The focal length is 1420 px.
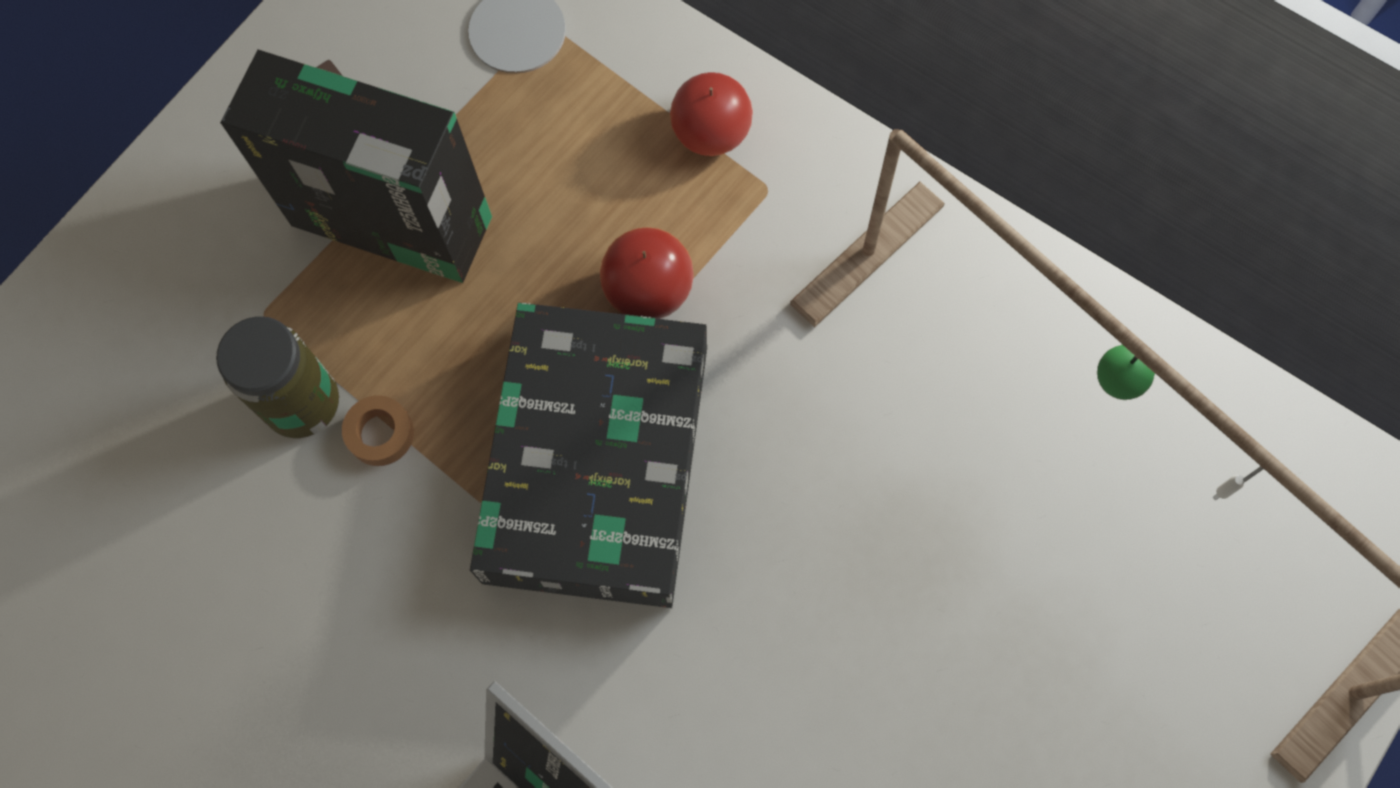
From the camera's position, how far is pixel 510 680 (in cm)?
112.0

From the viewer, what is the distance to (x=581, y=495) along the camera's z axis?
43.34 inches

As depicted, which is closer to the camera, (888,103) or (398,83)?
(398,83)

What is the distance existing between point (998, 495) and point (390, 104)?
570 mm

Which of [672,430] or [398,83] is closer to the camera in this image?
[672,430]

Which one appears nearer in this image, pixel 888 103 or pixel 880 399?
pixel 880 399

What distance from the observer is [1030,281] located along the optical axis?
47.91 inches

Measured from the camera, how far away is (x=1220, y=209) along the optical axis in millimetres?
1379

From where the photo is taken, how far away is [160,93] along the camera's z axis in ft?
6.571

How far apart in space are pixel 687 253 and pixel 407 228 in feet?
0.747

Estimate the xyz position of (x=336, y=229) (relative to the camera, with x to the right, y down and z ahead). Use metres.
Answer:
(-0.308, -0.139, 1.205)

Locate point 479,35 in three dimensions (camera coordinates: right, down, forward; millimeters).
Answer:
(-201, -326, 1293)

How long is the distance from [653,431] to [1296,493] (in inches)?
18.37

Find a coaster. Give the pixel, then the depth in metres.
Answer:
(517, 33), 1.293 metres

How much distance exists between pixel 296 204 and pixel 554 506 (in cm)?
34.1

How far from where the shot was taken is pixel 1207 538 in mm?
1147

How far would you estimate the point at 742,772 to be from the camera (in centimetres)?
109.6

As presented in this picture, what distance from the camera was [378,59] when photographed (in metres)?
1.292
